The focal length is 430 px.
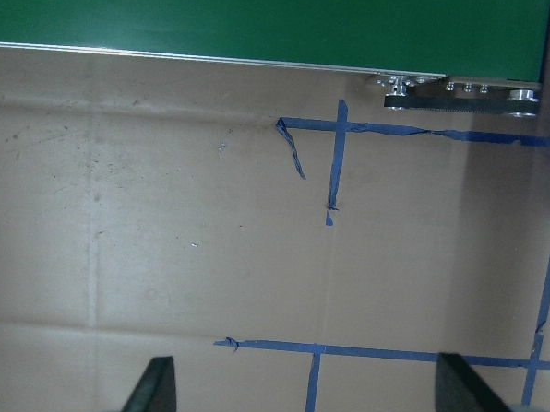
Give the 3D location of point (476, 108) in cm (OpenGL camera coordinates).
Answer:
(17.2, 8.3, -36.7)

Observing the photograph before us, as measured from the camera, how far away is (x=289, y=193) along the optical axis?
0.445 metres

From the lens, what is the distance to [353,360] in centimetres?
47.2

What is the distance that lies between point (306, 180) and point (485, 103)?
0.176 metres

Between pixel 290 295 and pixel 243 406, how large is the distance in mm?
141

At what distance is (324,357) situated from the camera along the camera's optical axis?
1.548 ft

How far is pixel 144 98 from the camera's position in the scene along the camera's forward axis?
0.431m

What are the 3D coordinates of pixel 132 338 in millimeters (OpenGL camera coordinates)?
(-157, -146, -470)

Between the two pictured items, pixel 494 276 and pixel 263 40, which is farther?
pixel 494 276

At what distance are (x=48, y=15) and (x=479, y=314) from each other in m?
0.505

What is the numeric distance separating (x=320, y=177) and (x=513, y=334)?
0.896ft

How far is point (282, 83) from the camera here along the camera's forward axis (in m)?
0.428

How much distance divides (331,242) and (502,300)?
19.5 centimetres

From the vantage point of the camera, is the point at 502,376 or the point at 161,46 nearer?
the point at 161,46

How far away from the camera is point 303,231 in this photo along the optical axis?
45.1cm

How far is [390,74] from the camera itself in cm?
35.7

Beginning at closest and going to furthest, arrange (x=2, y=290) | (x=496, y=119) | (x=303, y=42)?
(x=303, y=42) → (x=496, y=119) → (x=2, y=290)

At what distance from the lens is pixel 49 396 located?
48.1 cm

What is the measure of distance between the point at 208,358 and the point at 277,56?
0.324 meters

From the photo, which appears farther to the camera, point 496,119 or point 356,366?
point 356,366

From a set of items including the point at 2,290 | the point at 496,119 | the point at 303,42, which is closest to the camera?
the point at 303,42

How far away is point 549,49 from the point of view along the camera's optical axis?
0.421 meters

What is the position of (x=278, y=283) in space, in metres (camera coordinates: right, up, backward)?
(0.003, -0.083, -0.459)
